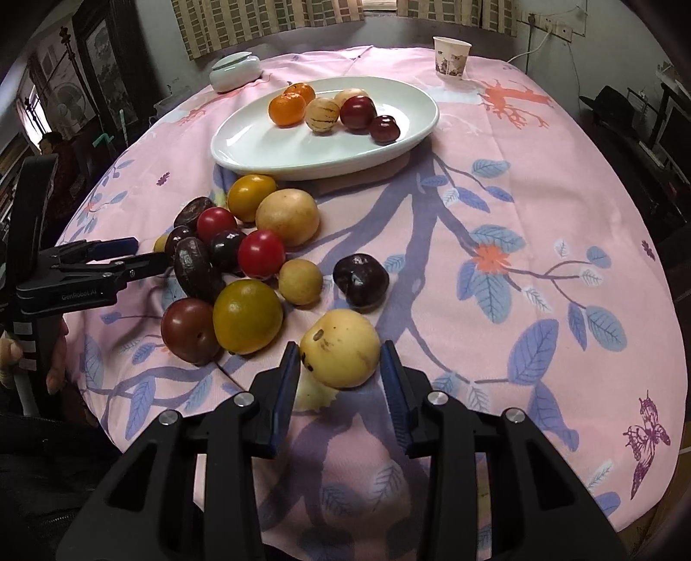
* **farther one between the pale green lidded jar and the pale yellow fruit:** pale green lidded jar
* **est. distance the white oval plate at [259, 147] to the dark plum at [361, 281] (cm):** 22
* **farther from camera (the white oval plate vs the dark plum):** white oval plate
